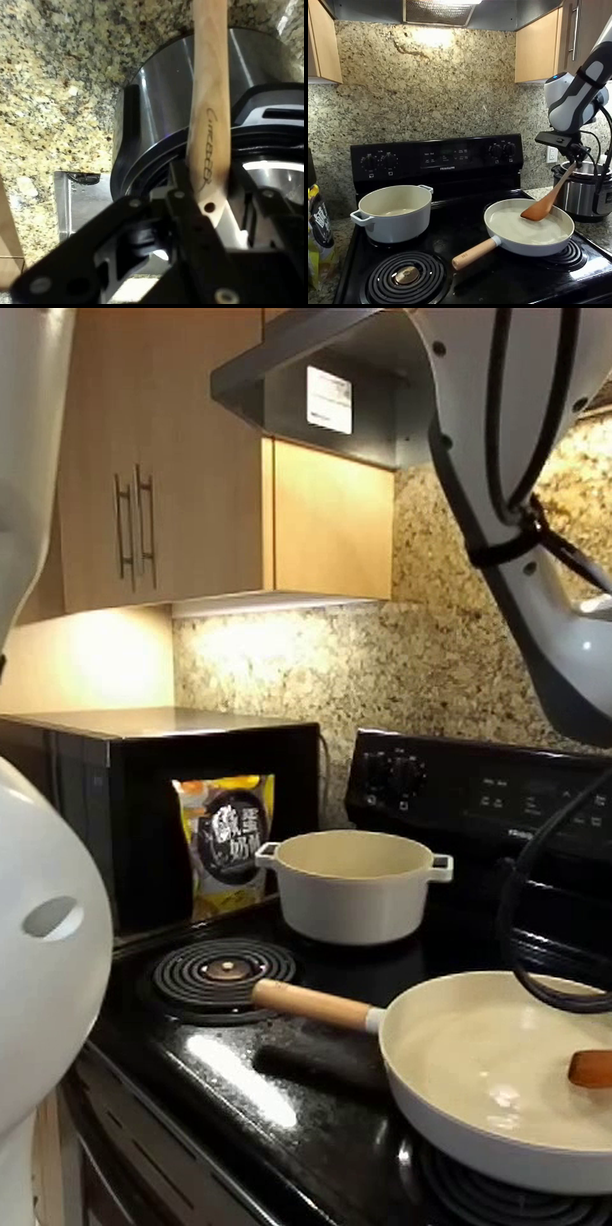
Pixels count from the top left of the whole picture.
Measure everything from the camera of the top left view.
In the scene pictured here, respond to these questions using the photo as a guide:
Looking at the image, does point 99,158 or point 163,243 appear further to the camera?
point 99,158

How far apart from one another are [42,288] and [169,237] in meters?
0.054

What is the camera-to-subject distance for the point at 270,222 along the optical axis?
0.341 feet

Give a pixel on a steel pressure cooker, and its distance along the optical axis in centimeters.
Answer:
[167,89], 30.0 centimeters

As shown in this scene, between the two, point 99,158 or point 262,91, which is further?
point 99,158

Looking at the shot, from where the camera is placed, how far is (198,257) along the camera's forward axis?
84 mm

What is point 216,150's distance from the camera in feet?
0.523

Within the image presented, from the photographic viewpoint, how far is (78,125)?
481 millimetres

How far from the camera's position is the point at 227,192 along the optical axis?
0.536ft

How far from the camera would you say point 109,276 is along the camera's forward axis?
102 mm

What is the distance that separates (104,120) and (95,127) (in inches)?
0.86

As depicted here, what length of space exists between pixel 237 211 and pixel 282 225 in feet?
0.169

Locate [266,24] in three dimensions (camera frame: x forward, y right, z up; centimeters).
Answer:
(37.5, 13.8, 15.5)

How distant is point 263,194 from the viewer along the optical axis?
5.02 inches

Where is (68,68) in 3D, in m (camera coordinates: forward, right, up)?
(0.407, -0.109, 0.110)

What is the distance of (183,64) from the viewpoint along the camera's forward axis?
0.310 m

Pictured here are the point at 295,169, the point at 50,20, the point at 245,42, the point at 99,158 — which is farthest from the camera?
the point at 99,158

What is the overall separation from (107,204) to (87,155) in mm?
434
